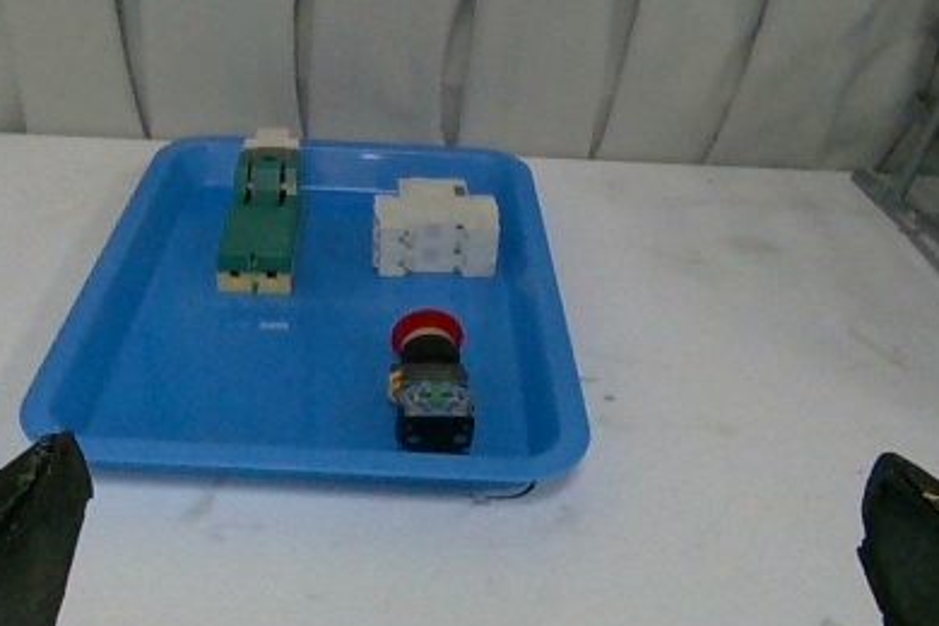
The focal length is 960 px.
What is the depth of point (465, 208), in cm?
59.8
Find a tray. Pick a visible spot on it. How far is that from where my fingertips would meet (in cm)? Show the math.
Where the fingertips would meet: pixel (456, 445), depth ≈ 10.2 cm
Tray: pixel (172, 374), depth ≈ 51.3 cm
Forward = object depth - fingertip depth = 51.3 - 10.2 = 41.1 cm
Right of the fingertips ≈ -11.6 cm
Down from the fingertips ≈ 4.9 cm
Total distance = sqrt(forward^2 + right^2 + down^2) = sqrt(41.1^2 + (-11.6)^2 + 4.9^2) = 43.0 cm
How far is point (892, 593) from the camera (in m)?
0.10
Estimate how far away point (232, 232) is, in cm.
58.5
